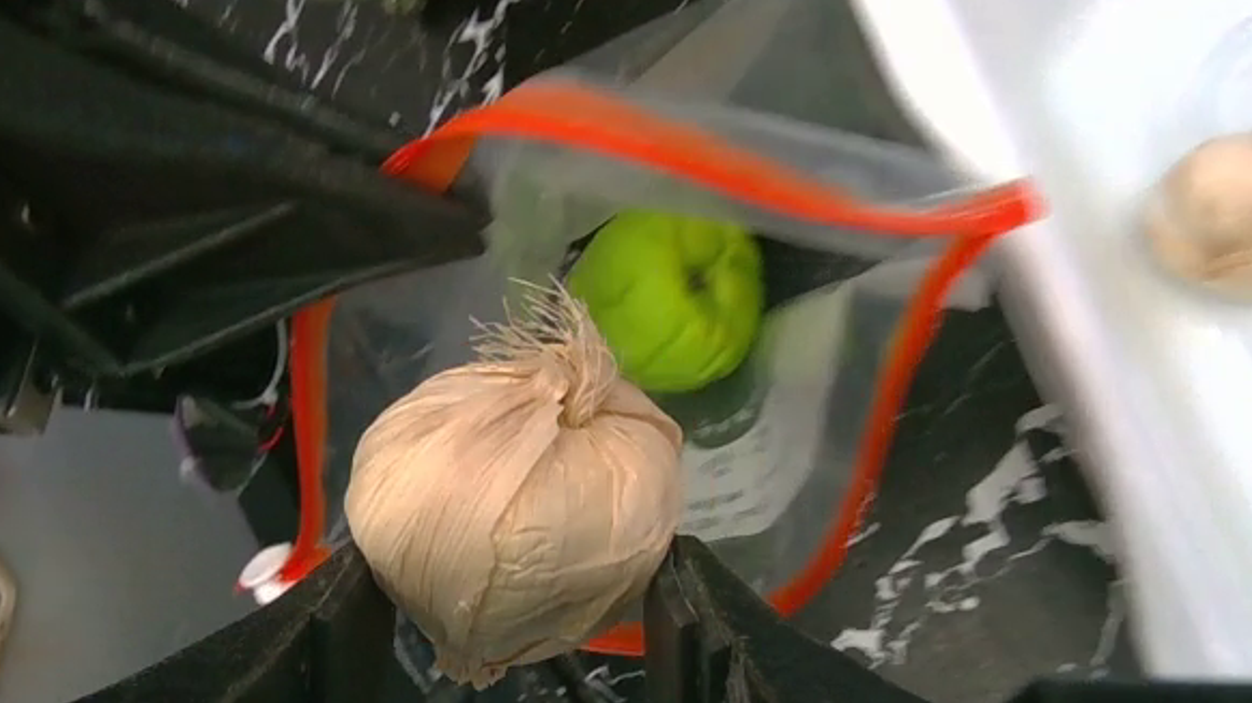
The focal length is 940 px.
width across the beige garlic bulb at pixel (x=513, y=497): 5 cm
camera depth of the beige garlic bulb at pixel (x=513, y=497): 12 cm
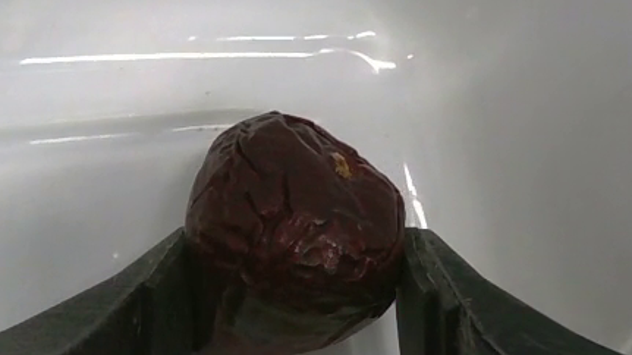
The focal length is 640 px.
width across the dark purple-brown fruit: 4 cm
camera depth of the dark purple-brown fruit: 12 cm
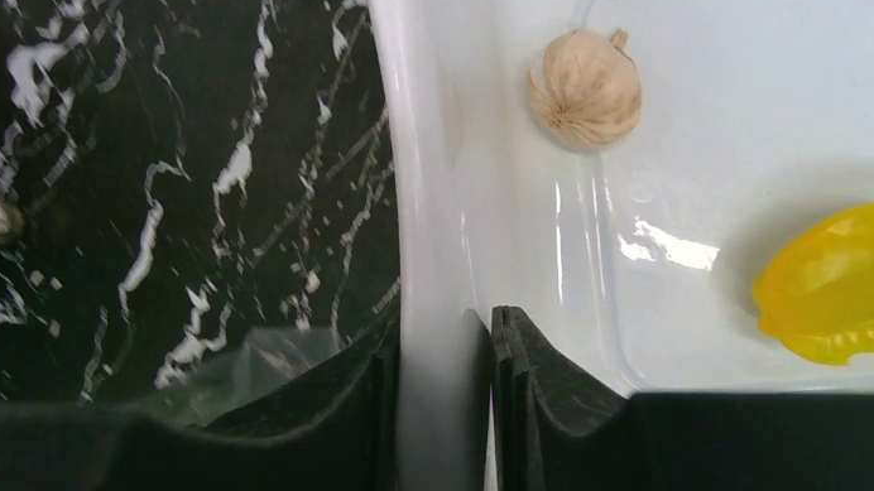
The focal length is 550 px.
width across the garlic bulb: 5 cm
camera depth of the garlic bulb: 23 cm
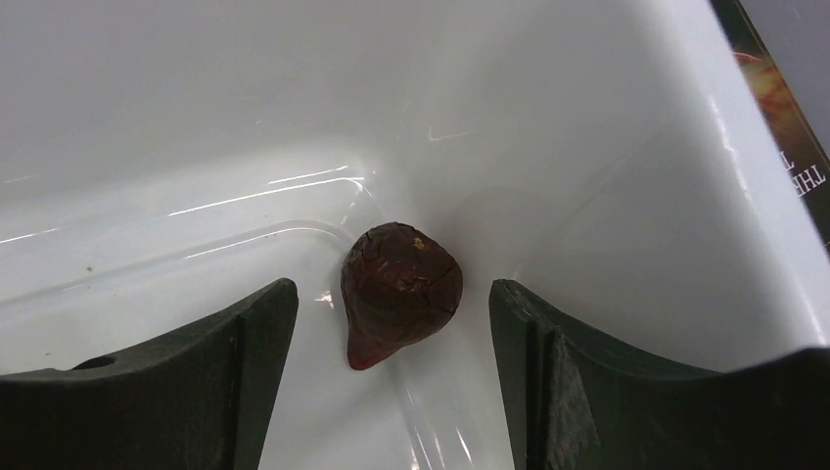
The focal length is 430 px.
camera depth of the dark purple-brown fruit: 16 cm
